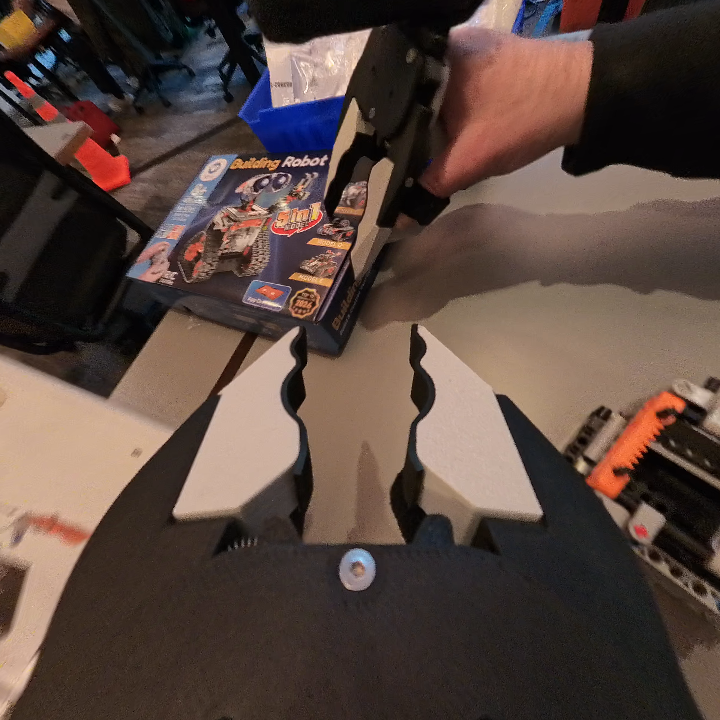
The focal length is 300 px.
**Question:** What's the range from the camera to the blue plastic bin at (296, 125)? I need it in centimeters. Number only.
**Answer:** 35.9

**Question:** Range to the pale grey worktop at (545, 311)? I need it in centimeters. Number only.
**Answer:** 26.4

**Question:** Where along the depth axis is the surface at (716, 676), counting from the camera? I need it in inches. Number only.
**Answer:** 6.4

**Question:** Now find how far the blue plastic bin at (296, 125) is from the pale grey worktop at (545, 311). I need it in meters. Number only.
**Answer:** 0.349

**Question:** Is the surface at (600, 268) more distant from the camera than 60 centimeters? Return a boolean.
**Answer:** false

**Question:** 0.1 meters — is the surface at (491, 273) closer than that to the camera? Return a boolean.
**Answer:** false

